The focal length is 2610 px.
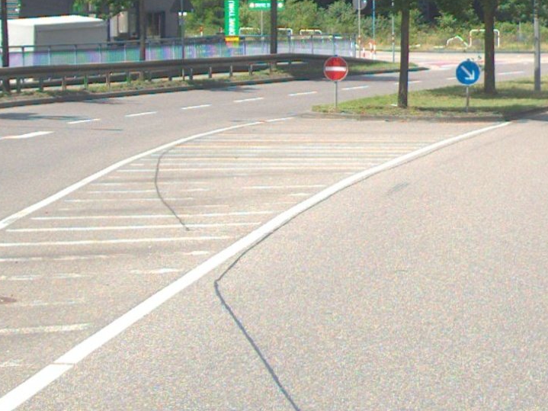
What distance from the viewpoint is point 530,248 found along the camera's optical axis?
21516mm

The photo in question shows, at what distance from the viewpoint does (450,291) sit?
17.6m

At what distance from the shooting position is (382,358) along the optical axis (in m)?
13.7

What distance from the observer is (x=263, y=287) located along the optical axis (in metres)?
17.9

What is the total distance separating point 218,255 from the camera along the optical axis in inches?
797

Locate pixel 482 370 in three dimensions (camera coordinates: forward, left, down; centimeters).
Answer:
(1322, -105, 83)

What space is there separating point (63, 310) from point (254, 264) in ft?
12.9

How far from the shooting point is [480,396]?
40.0 feet

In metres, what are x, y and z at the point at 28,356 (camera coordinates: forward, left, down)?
(13.61, 1.27, 0.78)

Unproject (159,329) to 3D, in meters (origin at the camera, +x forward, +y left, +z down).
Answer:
(15.01, 0.65, 0.70)

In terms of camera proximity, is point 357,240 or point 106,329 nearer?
point 106,329

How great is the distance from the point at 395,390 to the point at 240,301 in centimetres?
452

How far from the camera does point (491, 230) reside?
23.9m

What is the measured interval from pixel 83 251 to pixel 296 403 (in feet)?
29.0

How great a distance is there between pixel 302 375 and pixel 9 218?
37.8 ft

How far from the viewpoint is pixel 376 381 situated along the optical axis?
12803mm

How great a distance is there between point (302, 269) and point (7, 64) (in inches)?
2109

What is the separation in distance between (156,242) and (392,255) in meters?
2.17

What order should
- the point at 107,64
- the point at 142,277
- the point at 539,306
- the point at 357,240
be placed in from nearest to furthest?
1. the point at 539,306
2. the point at 142,277
3. the point at 357,240
4. the point at 107,64

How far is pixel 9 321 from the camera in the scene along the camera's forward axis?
15.3m

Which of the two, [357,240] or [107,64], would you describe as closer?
[357,240]

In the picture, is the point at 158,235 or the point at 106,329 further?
the point at 158,235

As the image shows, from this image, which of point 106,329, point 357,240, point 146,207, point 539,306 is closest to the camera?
point 106,329
